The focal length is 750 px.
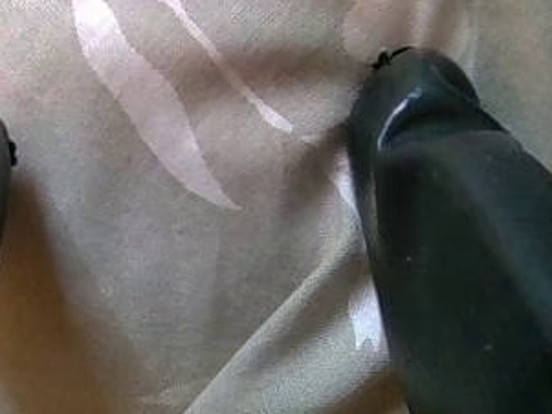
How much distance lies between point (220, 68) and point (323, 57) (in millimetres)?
14

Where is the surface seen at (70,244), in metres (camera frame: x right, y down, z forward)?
(-0.029, 0.005, 0.101)

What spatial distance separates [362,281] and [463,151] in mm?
33

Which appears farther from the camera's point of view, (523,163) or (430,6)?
(430,6)

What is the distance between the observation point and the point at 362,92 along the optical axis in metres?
0.10

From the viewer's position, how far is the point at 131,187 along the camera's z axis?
3.97 inches

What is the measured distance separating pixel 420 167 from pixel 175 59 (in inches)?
1.49

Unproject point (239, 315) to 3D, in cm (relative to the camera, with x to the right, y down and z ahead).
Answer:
(-0.5, 1.6, 10.5)

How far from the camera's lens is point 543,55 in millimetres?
103

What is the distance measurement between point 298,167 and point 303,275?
0.050 feet

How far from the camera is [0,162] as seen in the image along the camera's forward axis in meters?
0.09

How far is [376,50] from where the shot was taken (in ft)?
0.34

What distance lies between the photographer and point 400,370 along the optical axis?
0.09m

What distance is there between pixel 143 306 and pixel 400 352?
3.6 centimetres

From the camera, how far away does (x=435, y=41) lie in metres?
0.10

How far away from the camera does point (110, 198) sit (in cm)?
10.1

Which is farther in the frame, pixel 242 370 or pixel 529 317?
pixel 242 370

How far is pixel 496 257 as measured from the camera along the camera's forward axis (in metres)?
0.07

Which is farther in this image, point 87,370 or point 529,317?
point 87,370

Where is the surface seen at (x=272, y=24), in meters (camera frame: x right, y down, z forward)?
(-0.001, -0.024, 0.099)

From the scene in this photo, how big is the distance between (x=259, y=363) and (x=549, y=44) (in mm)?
58
